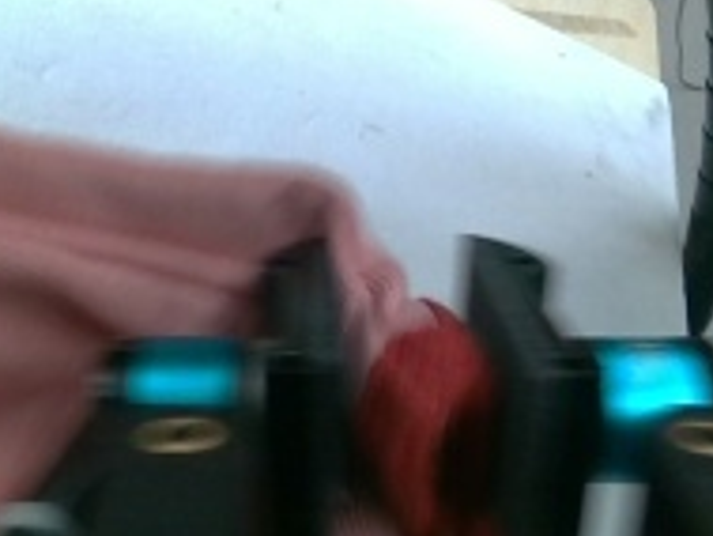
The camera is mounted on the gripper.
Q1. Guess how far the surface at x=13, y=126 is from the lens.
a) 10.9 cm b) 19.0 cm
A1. b

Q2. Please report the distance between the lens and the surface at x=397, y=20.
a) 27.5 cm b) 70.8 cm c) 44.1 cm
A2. a

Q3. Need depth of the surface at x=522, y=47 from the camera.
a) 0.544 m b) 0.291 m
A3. b

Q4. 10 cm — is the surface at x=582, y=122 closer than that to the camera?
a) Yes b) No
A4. b

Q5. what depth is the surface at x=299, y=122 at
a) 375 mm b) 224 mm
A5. b

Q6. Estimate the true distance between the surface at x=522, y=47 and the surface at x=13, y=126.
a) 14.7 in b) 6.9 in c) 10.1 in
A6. b

